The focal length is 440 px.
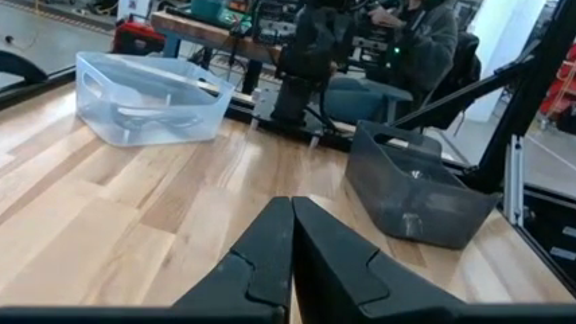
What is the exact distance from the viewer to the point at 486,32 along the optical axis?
4741 millimetres

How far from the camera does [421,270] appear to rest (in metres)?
0.485

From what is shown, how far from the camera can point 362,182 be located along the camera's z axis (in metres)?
0.606

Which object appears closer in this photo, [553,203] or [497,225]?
[497,225]

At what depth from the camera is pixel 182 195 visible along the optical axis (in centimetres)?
47.0

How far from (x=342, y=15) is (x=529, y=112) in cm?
37.0

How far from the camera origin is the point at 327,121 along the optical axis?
78.7cm

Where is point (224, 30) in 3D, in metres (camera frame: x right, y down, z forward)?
(-0.266, -0.546, 1.765)

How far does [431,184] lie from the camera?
508 millimetres

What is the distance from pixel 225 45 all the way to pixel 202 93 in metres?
1.086

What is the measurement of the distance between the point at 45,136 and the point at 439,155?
564 millimetres

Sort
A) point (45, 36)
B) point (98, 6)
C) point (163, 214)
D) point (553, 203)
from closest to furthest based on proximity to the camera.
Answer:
1. point (163, 214)
2. point (553, 203)
3. point (45, 36)
4. point (98, 6)

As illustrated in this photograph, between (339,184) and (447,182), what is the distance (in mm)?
157

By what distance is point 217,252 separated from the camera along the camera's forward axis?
400 millimetres

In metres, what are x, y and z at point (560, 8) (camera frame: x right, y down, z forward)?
(0.411, -0.233, 0.678)

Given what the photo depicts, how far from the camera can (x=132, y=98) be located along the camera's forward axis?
51.6 cm

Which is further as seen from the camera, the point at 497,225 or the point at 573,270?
the point at 573,270

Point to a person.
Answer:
(428,11)
